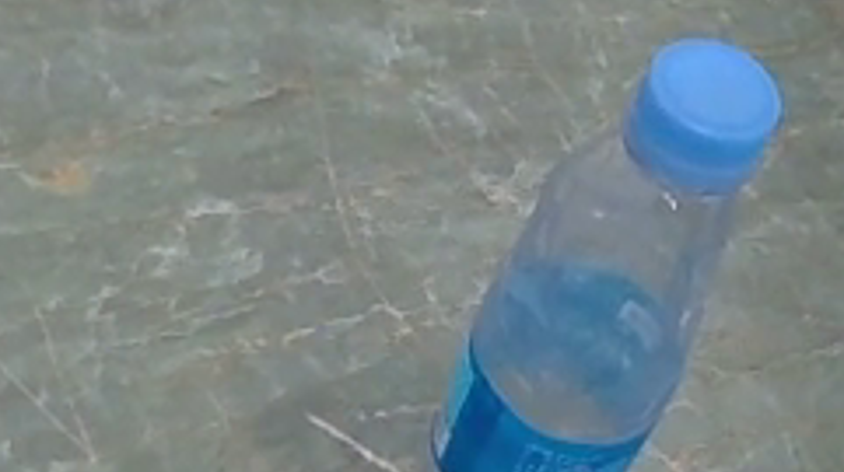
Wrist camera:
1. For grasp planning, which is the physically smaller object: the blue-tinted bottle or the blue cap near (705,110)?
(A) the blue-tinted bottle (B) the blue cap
B
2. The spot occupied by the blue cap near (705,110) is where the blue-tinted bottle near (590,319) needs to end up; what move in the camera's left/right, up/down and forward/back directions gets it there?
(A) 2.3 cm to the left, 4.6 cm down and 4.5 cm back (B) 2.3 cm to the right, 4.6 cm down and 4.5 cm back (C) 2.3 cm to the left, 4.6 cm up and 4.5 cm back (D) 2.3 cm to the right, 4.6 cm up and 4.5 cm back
D
